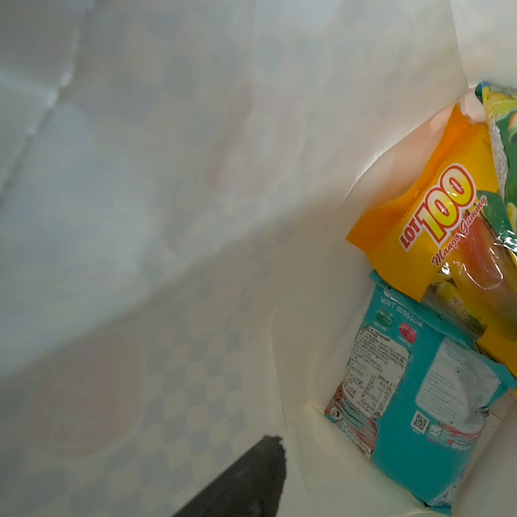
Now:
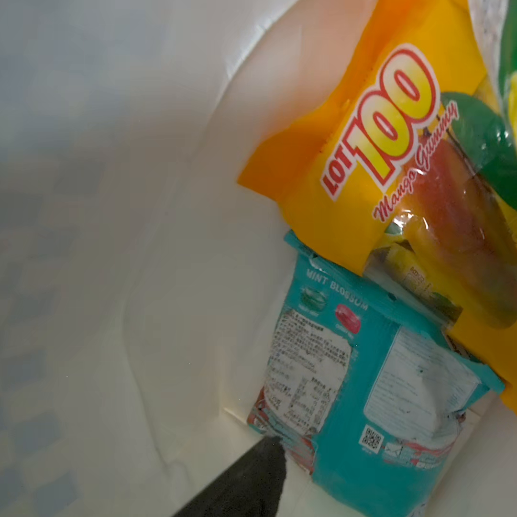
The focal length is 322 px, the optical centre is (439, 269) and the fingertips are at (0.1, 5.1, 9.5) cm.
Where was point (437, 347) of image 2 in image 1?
[470, 353]
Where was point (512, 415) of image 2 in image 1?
out of view
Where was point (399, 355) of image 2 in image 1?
[442, 359]
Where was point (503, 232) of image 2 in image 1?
[515, 274]
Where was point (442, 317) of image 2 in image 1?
[473, 331]
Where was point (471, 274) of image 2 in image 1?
[494, 301]
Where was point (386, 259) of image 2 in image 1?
[437, 291]
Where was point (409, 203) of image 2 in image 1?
[455, 255]
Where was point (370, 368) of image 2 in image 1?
[421, 368]
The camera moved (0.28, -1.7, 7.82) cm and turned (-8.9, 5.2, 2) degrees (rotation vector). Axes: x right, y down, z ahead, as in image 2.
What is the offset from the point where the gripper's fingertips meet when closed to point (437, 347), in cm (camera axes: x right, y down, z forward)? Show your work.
In image 1: (470, 353)
Lens distortion: small
Corrected for the turn = (470, 353) rotated by (8.9, -5.2, -2) degrees = (442, 300)
Shift in y = 300 - 347 = -47 px
Pixels from centre = 300 - 269 = 31 px
Depth = (focal length * move down - pixels from centre * move ahead) / shift = (322 * (-1.7) - 31 * 7.82) / (-47) = (-547.4 - 242.42) / (-47) = -789.82 / (-47) = 16.8 cm
Right of the camera ≈ -0.1 cm
Down from the camera ≈ 3.8 cm
Offset = (right, down, depth) - fingertips = (-0.1, 3.8, 16.8) - (0.1, 5.1, 9.5) = (-0.2, -1.3, 7.3) cm
Would closing now pinch that exact spot? no
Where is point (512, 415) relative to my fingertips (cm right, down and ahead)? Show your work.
In image 1: out of view, so can't triangulate
Depth ≈ 18.5 cm
Right of the camera ≈ 4.2 cm
Down from the camera ≈ 7.9 cm
Offset = (right, down, depth) - fingertips = (4.2, 7.9, 18.5) - (0.1, 5.1, 9.5) = (4.1, 2.8, 9.0) cm
Would closing now pinch that exact spot? no
